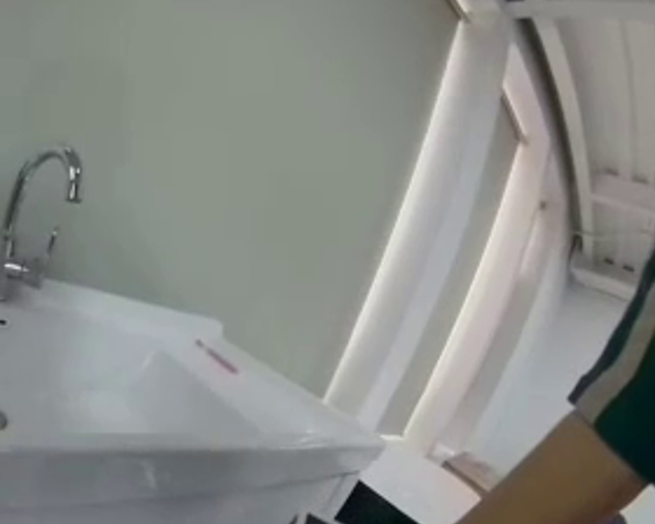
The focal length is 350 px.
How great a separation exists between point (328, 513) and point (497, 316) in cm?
206.0

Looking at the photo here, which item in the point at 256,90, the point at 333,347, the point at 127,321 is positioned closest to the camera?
the point at 127,321

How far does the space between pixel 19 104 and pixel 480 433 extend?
9.976 ft

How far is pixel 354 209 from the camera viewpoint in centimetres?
137.6

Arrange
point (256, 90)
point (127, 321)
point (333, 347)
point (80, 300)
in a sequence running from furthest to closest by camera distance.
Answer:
1. point (333, 347)
2. point (256, 90)
3. point (127, 321)
4. point (80, 300)

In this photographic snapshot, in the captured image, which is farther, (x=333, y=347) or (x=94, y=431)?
(x=333, y=347)

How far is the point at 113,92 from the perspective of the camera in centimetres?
69.6

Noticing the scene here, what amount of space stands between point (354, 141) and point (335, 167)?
0.13 meters

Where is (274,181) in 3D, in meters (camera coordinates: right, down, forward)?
(-0.142, -0.235, 1.074)

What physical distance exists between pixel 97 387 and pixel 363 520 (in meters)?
0.54

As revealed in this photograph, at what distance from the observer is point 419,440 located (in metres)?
2.18

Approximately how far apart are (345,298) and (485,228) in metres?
1.31

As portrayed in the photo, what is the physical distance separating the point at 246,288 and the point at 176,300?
23.6cm

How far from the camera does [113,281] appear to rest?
733 mm

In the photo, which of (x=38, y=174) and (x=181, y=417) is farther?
(x=38, y=174)

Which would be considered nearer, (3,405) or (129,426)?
(3,405)

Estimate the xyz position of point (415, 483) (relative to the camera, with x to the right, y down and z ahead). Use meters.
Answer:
(0.412, 0.832, 1.298)

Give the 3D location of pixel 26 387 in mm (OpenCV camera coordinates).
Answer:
(-444, 163, 377)

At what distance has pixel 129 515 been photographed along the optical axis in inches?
7.93

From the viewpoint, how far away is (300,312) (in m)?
1.26

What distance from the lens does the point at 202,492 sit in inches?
9.76

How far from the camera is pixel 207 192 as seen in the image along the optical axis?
0.91 meters

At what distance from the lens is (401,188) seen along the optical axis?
1.59 metres
